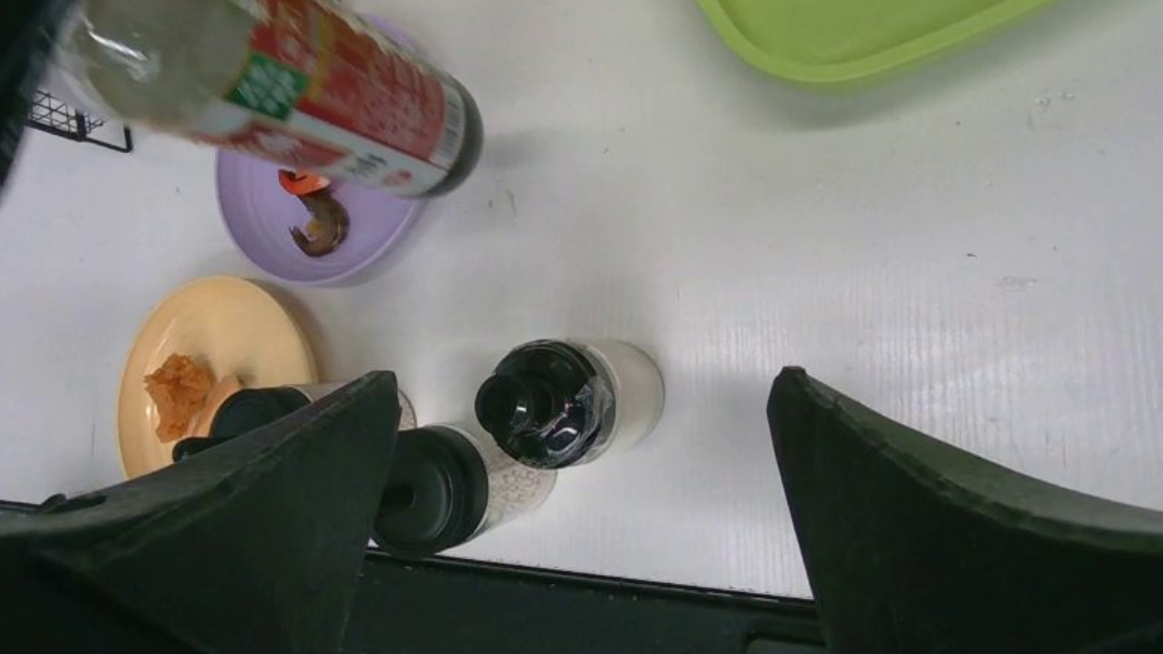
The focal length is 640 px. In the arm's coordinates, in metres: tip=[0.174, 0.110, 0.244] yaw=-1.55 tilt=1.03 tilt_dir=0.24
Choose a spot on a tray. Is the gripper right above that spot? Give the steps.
Tray: at (838, 15)
Going straight down, the gripper lands at: (730, 380)
Error right in the picture ≈ 0.068 m
Error up in the picture ≈ 0.205 m
Picture right, in the arm's axes = (cos(yaw), sin(yaw)) = (cos(-1.55), sin(-1.55)) = (0.021, -1.000)
Picture up, in the arm's axes = (-sin(yaw), cos(yaw)) = (1.000, 0.021)
Move = error right × picture right + error up × picture up = 0.068 × (0.021, -1.000) + 0.205 × (1.000, 0.021) = (0.206, -0.064) m
New position = tip + move = (0.174, 0.110) + (0.206, -0.064) = (0.380, 0.046) m
Distance to move = √(0.206² + (-0.064)²) = 0.216 m
Lined up (within 0.02 m)? 0.216 ≥ 0.02, so no
